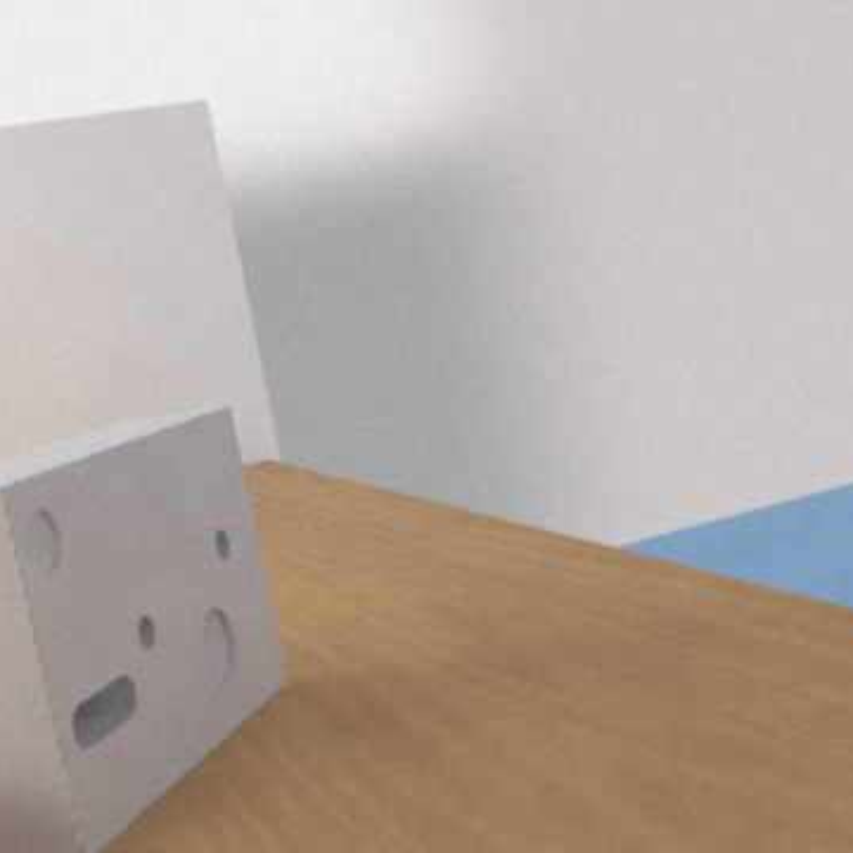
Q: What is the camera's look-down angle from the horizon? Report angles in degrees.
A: 6 degrees
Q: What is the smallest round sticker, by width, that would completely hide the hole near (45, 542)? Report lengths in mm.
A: 21 millimetres
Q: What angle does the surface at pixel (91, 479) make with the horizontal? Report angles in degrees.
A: 90 degrees
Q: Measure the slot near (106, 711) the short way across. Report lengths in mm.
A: 15 millimetres
